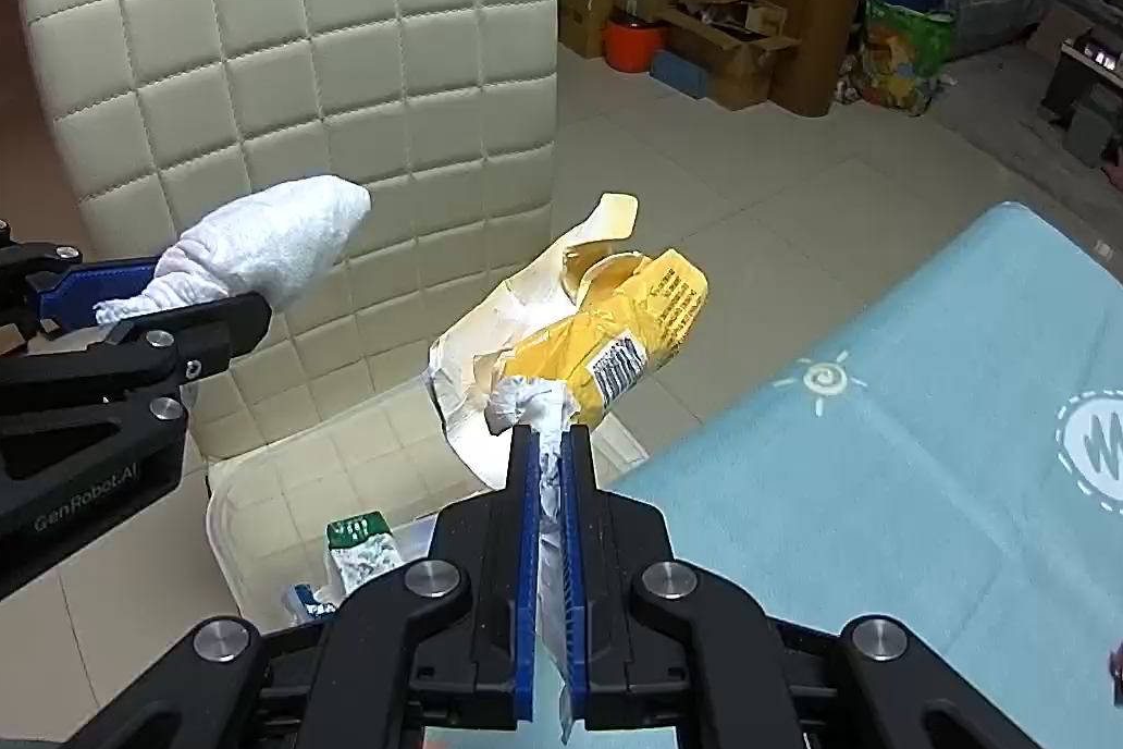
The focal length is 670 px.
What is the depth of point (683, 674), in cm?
6.7
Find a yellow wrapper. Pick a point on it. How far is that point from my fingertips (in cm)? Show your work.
Where the fingertips would meet: at (553, 476), depth ≈ 12.9 cm
Yellow wrapper: at (637, 311), depth ≈ 15.6 cm
Ahead = object depth - fingertip depth = 15.6 - 12.9 = 2.7 cm
Right of the fingertips ≈ 2.0 cm
Down from the fingertips ≈ -3.2 cm
Straight-line distance = sqrt(ahead^2 + right^2 + down^2) = sqrt(2.7^2 + 2.0^2 + (-3.2)^2) = 4.6 cm
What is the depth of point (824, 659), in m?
0.070
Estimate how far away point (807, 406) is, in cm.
30.5
